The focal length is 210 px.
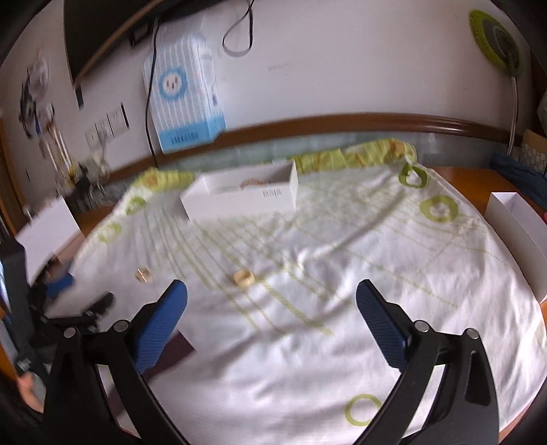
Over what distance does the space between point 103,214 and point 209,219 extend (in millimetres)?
537

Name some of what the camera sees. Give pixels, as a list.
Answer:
- smaller ring [143, 275]
- wide gold ring [243, 277]

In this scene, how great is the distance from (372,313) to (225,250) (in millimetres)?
214

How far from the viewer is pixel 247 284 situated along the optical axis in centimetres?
21.0

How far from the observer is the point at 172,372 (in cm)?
13.7

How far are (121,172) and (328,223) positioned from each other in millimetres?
666

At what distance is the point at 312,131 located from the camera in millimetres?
415

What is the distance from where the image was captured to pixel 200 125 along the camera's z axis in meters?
0.399

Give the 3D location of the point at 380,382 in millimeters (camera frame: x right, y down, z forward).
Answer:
(80, 115, 106)

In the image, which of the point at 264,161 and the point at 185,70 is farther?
the point at 264,161

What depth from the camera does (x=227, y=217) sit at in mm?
335

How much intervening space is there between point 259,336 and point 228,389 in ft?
0.180

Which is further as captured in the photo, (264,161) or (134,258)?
(264,161)

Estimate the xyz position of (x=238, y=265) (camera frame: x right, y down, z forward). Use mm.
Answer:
(-39, 48, 240)

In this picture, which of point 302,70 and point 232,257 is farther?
point 302,70

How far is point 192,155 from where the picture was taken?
491mm

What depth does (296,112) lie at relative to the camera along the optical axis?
0.428 meters

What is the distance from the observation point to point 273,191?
0.295m
